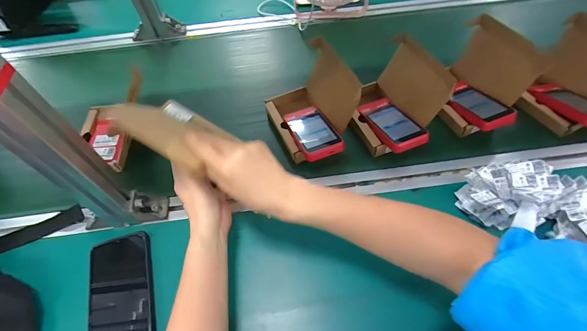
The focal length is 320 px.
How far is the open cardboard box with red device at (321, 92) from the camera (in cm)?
50.7
